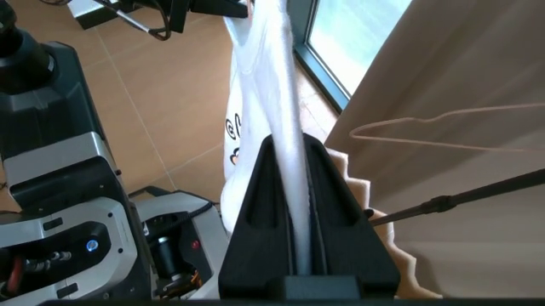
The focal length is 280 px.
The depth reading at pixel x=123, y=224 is 17.6 in.
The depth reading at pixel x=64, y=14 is 65.4 in.
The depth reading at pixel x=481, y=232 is 30.2 in.
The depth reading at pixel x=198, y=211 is 41.8 in.
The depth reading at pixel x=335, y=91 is 59.8 in.
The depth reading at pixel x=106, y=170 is 18.7 in.
